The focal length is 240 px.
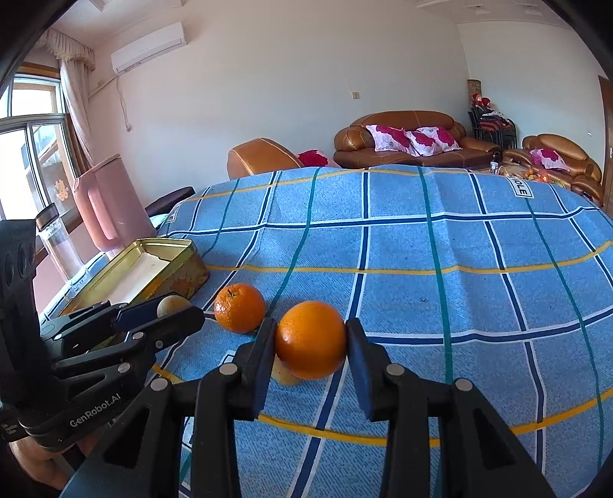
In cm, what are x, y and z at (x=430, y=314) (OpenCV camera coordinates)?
(9.8, 4.1, 16.9)

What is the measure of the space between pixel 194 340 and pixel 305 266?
139mm

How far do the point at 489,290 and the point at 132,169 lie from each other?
277.4 centimetres

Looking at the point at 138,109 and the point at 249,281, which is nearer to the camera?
the point at 249,281

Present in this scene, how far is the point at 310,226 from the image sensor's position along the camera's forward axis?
0.303m

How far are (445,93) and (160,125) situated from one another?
3804 mm

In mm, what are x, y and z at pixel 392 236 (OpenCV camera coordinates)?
(95, -31, 257)

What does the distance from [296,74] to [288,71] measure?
0.098 metres

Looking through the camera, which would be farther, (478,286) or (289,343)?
(478,286)

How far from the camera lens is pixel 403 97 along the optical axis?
7.638 feet

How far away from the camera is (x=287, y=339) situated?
0.100m

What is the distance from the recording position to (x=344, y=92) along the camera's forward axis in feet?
7.032

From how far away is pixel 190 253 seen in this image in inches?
9.95

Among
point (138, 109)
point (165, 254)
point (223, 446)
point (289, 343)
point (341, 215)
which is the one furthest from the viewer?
point (138, 109)

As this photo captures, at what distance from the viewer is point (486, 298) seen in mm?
162

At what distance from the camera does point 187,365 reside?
0.174 meters

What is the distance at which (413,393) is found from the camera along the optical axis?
0.200ft

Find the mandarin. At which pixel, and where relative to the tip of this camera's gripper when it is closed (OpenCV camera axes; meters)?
[240, 307], offset (-0.057, -0.001, 0.054)
